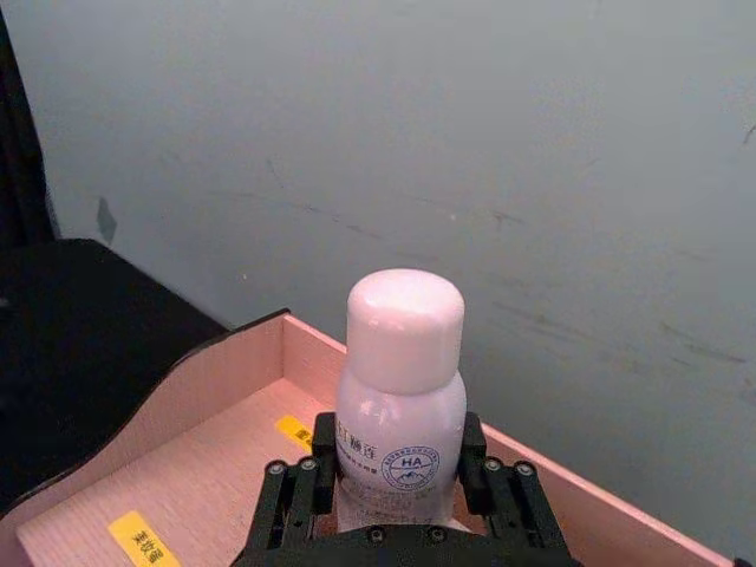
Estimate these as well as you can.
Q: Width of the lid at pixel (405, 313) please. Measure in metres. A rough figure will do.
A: about 0.03 metres
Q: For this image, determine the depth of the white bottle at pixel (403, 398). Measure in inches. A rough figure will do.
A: about 5 inches
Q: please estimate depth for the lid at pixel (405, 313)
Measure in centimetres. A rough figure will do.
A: about 12 centimetres
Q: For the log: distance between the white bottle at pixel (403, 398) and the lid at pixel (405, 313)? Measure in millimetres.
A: about 25 millimetres
